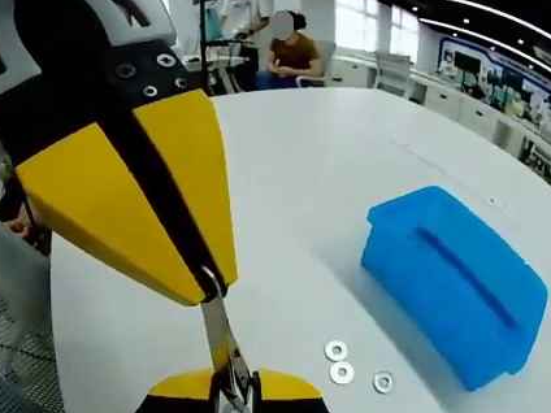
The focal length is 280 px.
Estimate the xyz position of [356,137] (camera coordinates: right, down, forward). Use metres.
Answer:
(0.157, -0.134, 0.500)

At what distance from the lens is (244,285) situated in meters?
0.206

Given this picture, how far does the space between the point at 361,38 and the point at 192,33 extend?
2.821 metres

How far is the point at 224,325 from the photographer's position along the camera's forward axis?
0.236 feet

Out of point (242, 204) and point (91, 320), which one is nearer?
point (91, 320)

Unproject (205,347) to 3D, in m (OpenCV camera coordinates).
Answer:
(-0.044, 0.093, 0.160)

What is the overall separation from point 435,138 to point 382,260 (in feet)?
1.734

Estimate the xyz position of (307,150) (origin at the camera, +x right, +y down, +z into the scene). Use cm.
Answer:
(5.1, -8.9, 42.5)

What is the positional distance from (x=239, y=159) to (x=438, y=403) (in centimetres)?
36.6

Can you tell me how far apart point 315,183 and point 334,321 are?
0.629 ft

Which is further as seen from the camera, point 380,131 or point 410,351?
point 380,131

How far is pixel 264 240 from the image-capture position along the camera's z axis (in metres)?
0.250

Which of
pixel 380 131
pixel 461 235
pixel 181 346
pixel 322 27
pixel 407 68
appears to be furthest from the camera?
pixel 322 27

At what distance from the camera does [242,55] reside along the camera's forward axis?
216.7 cm

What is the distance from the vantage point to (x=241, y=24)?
7.454 ft

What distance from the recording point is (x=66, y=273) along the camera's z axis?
193 mm

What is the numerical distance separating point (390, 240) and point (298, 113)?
1.524ft

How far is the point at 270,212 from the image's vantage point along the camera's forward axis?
28.5 centimetres

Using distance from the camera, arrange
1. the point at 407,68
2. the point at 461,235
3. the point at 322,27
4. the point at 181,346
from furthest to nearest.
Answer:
the point at 322,27
the point at 407,68
the point at 461,235
the point at 181,346

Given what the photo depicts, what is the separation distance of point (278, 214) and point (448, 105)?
2.354 m

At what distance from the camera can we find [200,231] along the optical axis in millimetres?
56

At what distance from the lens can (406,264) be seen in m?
0.185

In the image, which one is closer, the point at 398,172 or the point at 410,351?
the point at 410,351
